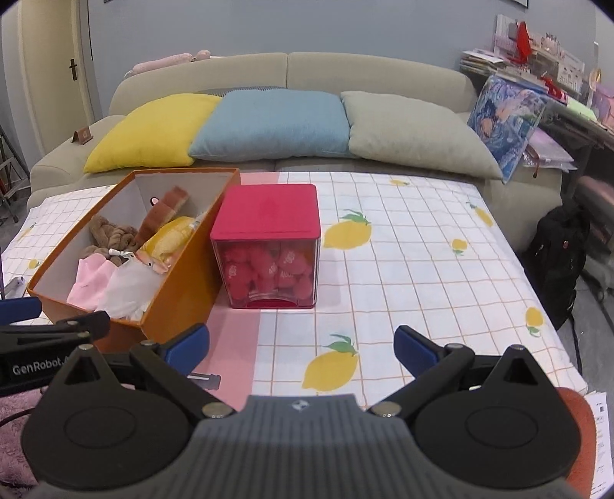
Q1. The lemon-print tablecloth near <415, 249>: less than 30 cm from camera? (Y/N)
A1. N

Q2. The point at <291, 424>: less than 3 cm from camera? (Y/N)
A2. N

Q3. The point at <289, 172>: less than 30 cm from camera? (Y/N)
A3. N

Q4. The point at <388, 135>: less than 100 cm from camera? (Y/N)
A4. Y

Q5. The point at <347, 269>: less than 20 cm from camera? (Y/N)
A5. N

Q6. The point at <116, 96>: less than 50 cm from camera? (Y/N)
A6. N

